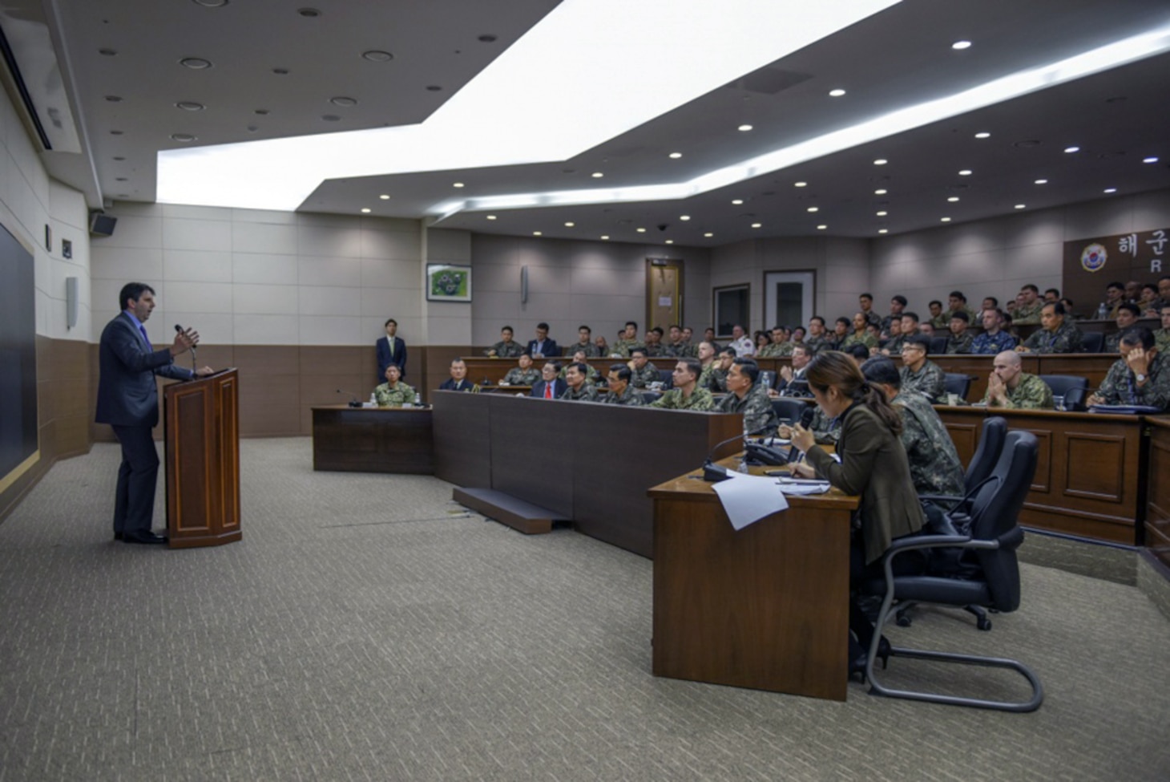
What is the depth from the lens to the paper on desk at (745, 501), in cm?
289.6
